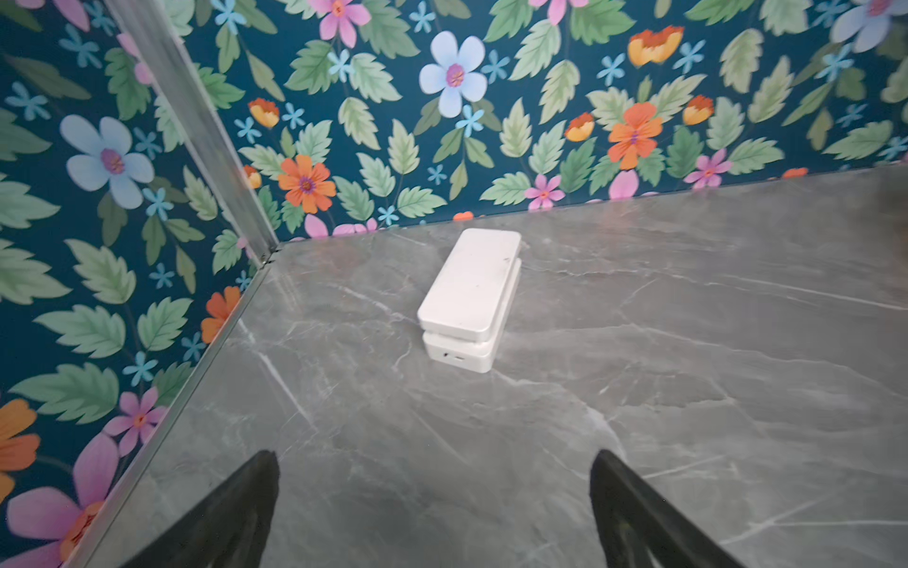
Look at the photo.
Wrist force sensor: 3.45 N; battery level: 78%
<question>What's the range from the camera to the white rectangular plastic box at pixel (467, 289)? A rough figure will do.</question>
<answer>Depth: 0.29 m.</answer>
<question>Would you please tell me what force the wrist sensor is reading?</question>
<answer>The wrist force sensor reads 3.45 N.</answer>
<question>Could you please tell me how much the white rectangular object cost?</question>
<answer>Sorry, the photo can't show that.</answer>
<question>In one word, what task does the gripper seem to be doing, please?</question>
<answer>Grasping</answer>
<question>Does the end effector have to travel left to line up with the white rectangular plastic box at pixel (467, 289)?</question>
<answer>No.</answer>
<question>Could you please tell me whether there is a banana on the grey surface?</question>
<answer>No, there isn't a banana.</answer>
